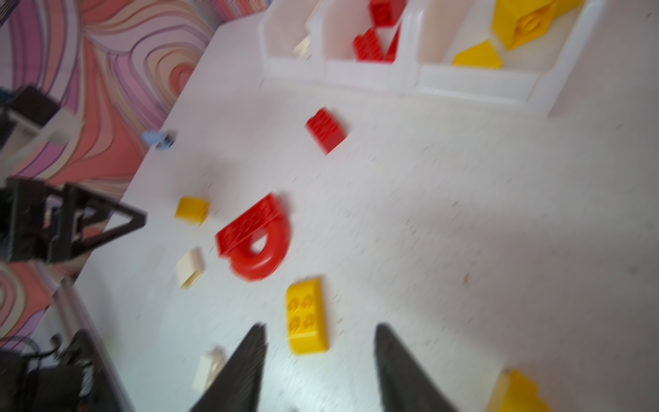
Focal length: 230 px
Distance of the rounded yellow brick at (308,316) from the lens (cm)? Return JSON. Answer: {"answer_cm": 21.9}
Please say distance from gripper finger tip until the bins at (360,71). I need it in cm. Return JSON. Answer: {"answer_cm": 26.6}
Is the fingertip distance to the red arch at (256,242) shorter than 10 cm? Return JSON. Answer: {"answer": false}
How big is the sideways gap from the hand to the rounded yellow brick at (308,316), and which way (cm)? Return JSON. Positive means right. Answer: {"right_cm": -1.1}
